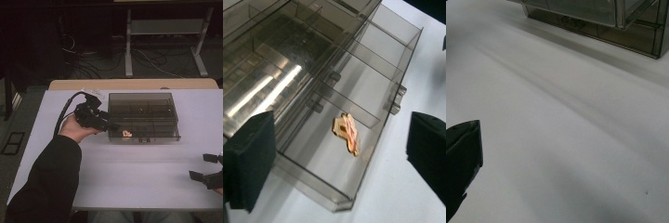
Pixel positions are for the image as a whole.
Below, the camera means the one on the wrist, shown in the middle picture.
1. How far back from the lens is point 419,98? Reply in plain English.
In camera coordinates, point 419,98 has a depth of 33.6 cm.
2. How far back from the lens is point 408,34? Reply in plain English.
In camera coordinates, point 408,34 has a depth of 25.4 cm.
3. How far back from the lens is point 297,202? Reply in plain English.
In camera coordinates, point 297,202 has a depth of 20.3 cm.
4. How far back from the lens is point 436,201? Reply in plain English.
In camera coordinates, point 436,201 has a depth of 25.6 cm.
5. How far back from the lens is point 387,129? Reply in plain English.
In camera coordinates, point 387,129 has a depth of 28.5 cm.
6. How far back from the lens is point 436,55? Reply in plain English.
In camera coordinates, point 436,55 has a depth of 41.2 cm.
